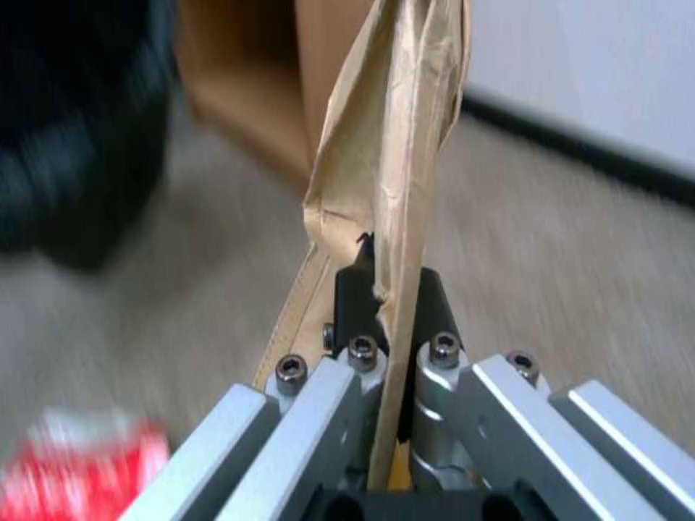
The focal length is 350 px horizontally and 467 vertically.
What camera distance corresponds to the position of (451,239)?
0.529 m

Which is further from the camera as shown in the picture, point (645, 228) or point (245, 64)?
point (245, 64)

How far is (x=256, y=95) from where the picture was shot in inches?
26.54

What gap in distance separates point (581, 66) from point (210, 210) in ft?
2.079

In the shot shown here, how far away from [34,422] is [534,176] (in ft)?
2.454

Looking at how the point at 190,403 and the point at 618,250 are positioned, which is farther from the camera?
the point at 618,250

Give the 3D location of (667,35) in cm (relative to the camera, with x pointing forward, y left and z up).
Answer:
(49.1, -44.1, 23.7)

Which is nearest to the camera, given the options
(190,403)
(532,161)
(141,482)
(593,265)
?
(141,482)

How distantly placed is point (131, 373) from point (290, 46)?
646 millimetres

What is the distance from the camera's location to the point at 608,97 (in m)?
0.562

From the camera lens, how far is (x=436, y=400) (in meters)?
0.090

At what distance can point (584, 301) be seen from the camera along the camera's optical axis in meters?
0.455

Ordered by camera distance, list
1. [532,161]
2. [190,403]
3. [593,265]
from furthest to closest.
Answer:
[532,161] → [593,265] → [190,403]

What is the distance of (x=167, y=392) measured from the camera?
0.397 meters

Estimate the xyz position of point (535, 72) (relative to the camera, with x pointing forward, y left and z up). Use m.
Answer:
(0.620, -0.328, 0.252)

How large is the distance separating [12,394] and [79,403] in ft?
0.271

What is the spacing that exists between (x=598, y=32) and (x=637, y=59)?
62 millimetres

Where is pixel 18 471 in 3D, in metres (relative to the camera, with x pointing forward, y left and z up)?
(0.320, 0.302, -0.143)

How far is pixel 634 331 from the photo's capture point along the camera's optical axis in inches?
16.77

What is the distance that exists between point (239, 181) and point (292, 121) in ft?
0.411

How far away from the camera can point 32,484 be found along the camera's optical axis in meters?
0.314

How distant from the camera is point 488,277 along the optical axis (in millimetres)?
483

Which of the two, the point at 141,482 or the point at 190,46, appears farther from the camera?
the point at 190,46
